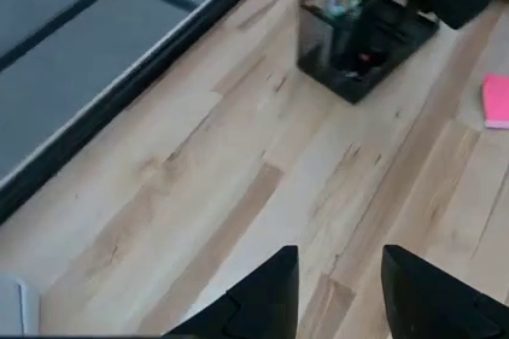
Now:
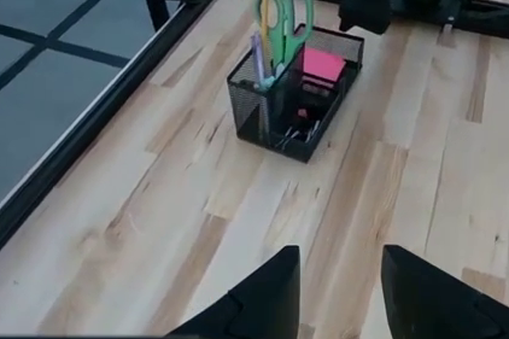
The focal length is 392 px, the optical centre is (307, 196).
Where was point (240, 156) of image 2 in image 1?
[306, 108]
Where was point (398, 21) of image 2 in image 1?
out of view
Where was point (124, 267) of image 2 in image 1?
[178, 200]
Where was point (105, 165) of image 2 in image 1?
[171, 99]
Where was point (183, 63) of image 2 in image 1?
[260, 8]
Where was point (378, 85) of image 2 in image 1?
[458, 60]
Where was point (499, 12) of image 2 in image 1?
out of view
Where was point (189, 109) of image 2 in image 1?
[260, 56]
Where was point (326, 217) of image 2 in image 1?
[382, 187]
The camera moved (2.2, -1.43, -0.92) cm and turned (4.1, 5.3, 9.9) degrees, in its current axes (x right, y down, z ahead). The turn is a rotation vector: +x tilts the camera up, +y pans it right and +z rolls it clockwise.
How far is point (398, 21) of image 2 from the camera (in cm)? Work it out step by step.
In image 1: out of view, so can't triangulate
Depth by eye ≈ 68.8 cm
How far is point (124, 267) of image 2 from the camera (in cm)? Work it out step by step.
In image 1: (178, 200)
Lens distortion: small
Without the rotation = (178, 200) rotated by (-4.1, -5.3, -9.9) degrees = (141, 255)
Parallax in x = 141 - 124 = 17 px
Pixels from centre = 141 - 307 = -166 px
Depth = (focal length * move right - pixels from centre * move ahead) / parallax = (392 * 2.2 - (-166) * (-0.92)) / 17 = (862.4 - 152.72) / 17 = 709.68 / 17 = 41.7 cm
